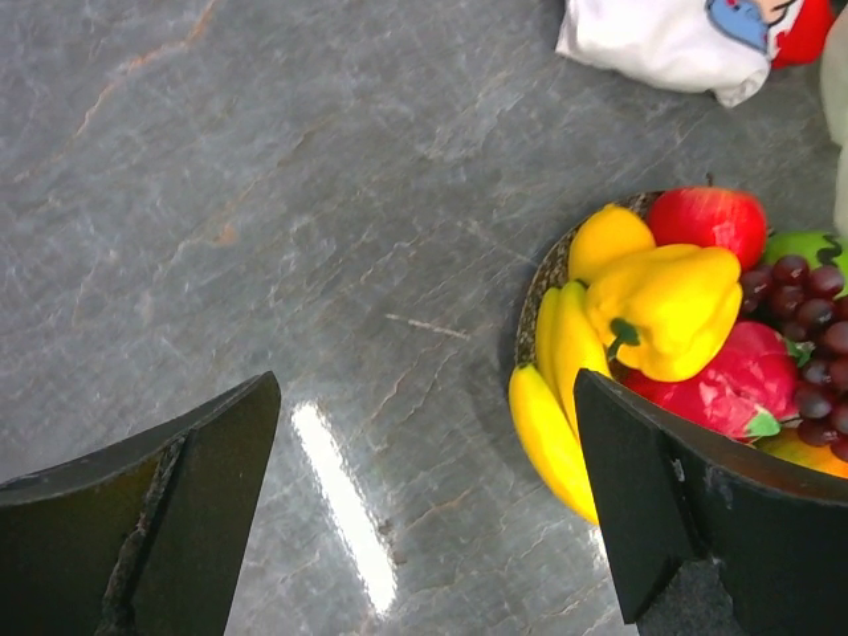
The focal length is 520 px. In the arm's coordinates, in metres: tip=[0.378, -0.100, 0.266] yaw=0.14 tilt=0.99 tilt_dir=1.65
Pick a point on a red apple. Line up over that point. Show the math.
Red apple: at (702, 215)
Spot straight below the gripper: (401, 380)
Error right in the image ~ 0.203 m
Error up in the image ~ 0.111 m
Image right, in the arm's axes = (cos(yaw), sin(yaw)) = (cos(0.14), sin(0.14)) = (0.990, 0.140)
Image up, in the arm's axes = (-sin(yaw), cos(yaw)) = (-0.140, 0.990)
Move = error right * image right + error up * image up = 0.203 * (0.990, 0.140) + 0.111 * (-0.140, 0.990) = (0.185, 0.138) m
New position = tip + move = (0.378, -0.100) + (0.185, 0.138) = (0.563, 0.038) m
Length of the move = sqrt(0.185**2 + 0.138**2) = 0.231 m
Already lined up (within 0.02 m)? 0.231 >= 0.02, so no
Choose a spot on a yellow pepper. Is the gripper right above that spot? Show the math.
Yellow pepper: at (664, 304)
Spot straight below the gripper: (401, 380)
Error right in the image ~ 0.140 m
Error up in the image ~ 0.041 m
Image right, in the arm's axes = (cos(yaw), sin(yaw)) = (cos(0.14), sin(0.14)) = (0.990, 0.140)
Image up, in the arm's axes = (-sin(yaw), cos(yaw)) = (-0.140, 0.990)
Move = error right * image right + error up * image up = 0.140 * (0.990, 0.140) + 0.041 * (-0.140, 0.990) = (0.133, 0.060) m
New position = tip + move = (0.378, -0.100) + (0.133, 0.060) = (0.511, -0.040) m
Length of the move = sqrt(0.133**2 + 0.060**2) = 0.146 m
Lined up (within 0.02 m)? 0.146 >= 0.02, so no
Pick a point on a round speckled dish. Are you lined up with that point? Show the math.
Round speckled dish: at (551, 274)
Spot straight below the gripper: (401, 380)
Error right in the image ~ 0.115 m
Error up in the image ~ 0.080 m
Image right, in the arm's axes = (cos(yaw), sin(yaw)) = (cos(0.14), sin(0.14)) = (0.990, 0.140)
Image up, in the arm's axes = (-sin(yaw), cos(yaw)) = (-0.140, 0.990)
Move = error right * image right + error up * image up = 0.115 * (0.990, 0.140) + 0.080 * (-0.140, 0.990) = (0.103, 0.095) m
New position = tip + move = (0.378, -0.100) + (0.103, 0.095) = (0.481, -0.005) m
Length of the move = sqrt(0.103**2 + 0.095**2) = 0.140 m
Lined up (within 0.02 m)? 0.140 >= 0.02, so no
